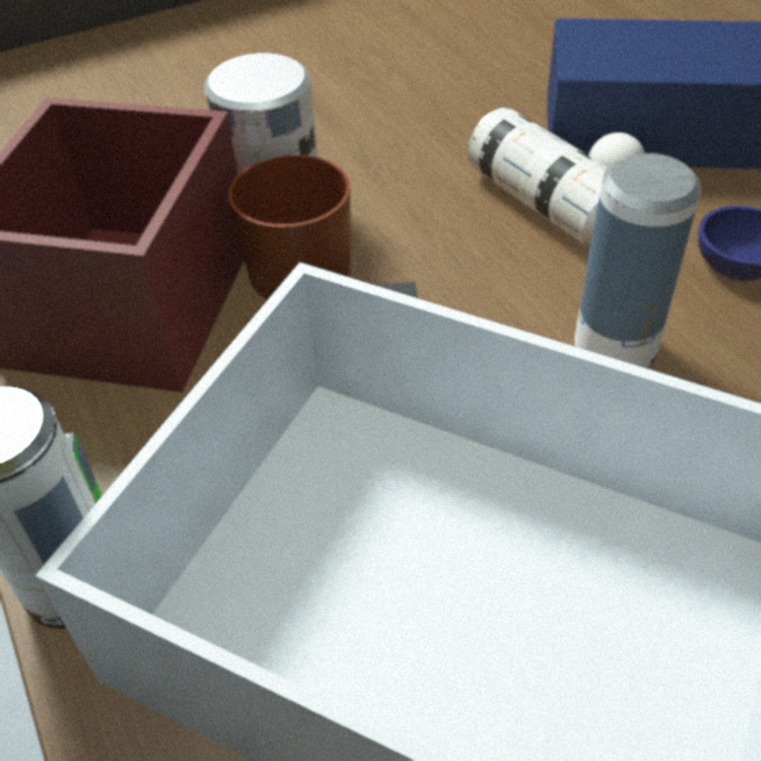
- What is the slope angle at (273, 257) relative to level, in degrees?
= 87
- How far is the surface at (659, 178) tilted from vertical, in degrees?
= 90
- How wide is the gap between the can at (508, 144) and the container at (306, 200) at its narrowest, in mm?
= 126
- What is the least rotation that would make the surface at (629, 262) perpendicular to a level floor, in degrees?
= 0
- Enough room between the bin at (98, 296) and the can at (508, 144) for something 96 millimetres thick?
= Yes.
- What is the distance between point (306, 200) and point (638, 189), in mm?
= 257
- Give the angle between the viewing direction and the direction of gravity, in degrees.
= 43
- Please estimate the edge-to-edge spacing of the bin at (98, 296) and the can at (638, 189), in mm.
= 242
